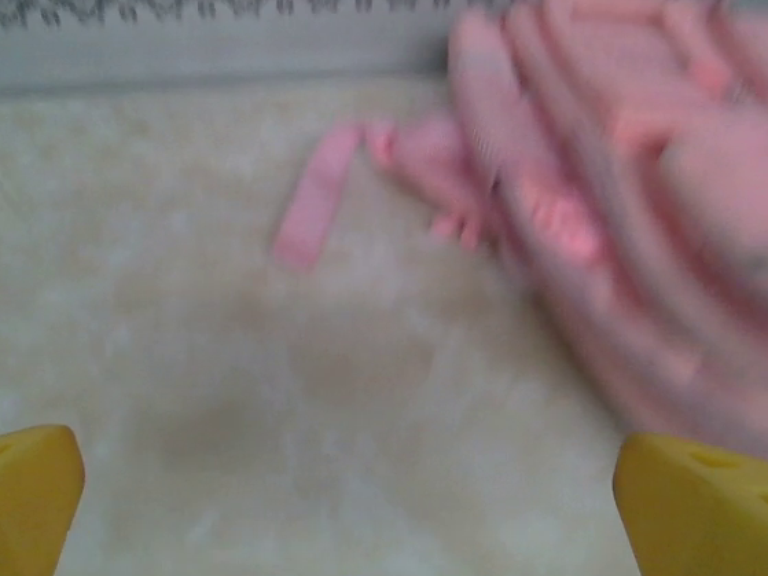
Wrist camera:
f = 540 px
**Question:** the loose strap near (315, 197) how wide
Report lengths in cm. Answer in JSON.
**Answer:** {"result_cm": 2.8}

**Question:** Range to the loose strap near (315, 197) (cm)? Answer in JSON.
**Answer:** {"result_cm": 33.5}

